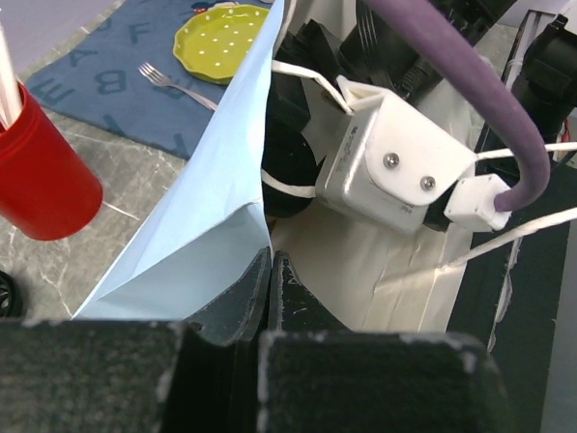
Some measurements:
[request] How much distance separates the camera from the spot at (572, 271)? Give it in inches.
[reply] 15.8
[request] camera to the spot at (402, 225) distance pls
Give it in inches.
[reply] 5.9
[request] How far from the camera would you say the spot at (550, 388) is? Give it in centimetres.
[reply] 34.4
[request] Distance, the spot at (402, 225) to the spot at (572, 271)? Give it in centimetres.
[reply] 36.8
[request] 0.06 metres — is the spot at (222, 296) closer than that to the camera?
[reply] no
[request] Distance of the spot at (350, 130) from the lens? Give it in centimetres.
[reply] 14.8
